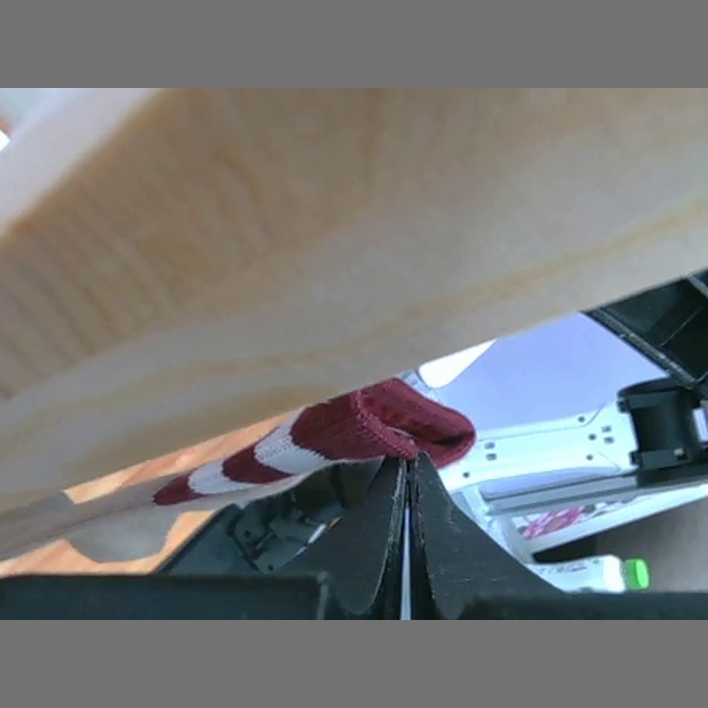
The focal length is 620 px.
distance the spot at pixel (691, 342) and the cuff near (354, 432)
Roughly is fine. The distance is about 12 cm.
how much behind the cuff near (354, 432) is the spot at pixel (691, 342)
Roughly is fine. Looks like 5 cm.
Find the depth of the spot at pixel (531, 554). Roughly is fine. Close to 100 cm.
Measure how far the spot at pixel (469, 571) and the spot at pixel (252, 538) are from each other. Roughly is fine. 51 cm or so.
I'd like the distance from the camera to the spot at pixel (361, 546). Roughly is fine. 9 cm.
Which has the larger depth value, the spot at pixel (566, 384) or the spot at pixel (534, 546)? The spot at pixel (534, 546) lies farther out.
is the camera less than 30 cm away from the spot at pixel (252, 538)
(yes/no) No.
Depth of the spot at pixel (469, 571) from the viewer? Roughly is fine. I'd estimate 8 cm.
